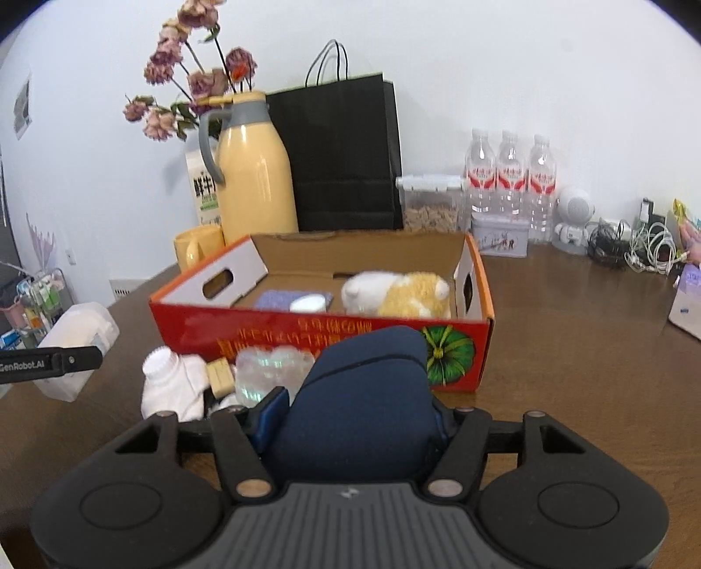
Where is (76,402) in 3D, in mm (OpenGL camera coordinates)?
(-308, -96, -259)

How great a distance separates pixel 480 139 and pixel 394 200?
0.706 feet

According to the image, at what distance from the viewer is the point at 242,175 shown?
1.543 feet

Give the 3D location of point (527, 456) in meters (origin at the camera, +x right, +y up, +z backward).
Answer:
(0.043, -0.034, -0.065)

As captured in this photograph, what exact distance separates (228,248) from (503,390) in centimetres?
38.2

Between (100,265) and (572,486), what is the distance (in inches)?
62.26

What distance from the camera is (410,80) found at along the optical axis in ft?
1.719

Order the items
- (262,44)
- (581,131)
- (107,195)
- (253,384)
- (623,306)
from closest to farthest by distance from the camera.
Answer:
(253,384) < (623,306) < (581,131) < (262,44) < (107,195)

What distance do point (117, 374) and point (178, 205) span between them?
710 mm

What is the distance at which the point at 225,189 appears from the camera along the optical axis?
1.587ft

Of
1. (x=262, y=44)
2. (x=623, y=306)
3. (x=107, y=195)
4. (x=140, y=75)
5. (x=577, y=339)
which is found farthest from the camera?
(x=107, y=195)

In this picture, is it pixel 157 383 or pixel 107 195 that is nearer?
pixel 157 383

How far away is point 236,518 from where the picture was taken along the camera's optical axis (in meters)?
0.046

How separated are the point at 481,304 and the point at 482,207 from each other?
1.325 ft

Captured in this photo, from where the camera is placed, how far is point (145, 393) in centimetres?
26.1

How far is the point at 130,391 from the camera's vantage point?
10.85 inches

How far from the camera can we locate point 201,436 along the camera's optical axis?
85 mm

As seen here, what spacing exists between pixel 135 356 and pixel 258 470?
0.366m

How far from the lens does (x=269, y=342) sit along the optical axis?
0.891 feet

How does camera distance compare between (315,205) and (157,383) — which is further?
(315,205)

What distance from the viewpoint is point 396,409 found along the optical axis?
0.105 metres

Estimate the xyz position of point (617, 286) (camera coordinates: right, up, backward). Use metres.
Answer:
(0.436, 0.049, -0.399)

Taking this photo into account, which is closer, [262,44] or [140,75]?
[262,44]
